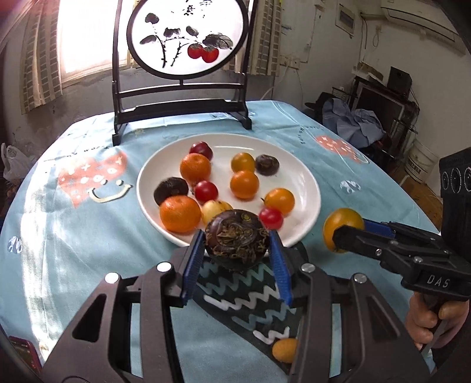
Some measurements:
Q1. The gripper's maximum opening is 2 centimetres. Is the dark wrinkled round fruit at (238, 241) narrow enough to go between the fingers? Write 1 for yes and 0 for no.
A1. 0

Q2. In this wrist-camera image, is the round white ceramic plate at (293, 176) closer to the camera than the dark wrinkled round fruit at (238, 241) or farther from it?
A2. farther

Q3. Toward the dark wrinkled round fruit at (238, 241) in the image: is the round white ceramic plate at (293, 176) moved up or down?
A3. down

